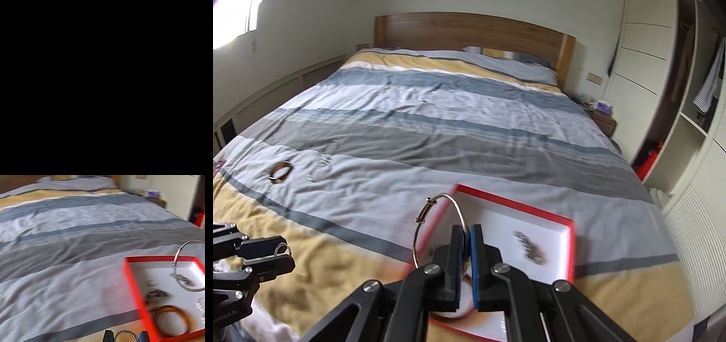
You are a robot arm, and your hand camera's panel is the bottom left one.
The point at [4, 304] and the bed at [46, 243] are 0.27 meters apart.
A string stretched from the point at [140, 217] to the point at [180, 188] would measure 1.17 meters.
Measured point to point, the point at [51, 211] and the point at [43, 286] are 0.62 meters apart.
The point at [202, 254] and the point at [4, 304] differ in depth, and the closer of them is the point at [4, 304].
